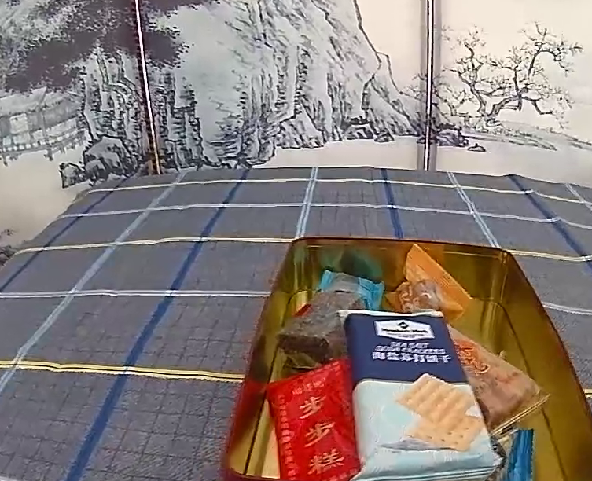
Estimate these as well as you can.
Q1. Of point (x=304, y=306) and point (x=531, y=244), is the latter farther from the camera?
a: No b: Yes
A1. b

Q2. Which is nearer to us in this shot, point (x=130, y=17) or point (x=192, y=348)?
a: point (x=130, y=17) b: point (x=192, y=348)
A2. b

Q3. Given 10 cm, is point (x=172, y=387) nearer the camera than that?
a: No b: Yes
A3. a

Q4. Which one is farther, camera-wise: point (x=537, y=471) or point (x=426, y=242)?
a: point (x=537, y=471) b: point (x=426, y=242)
A4. b

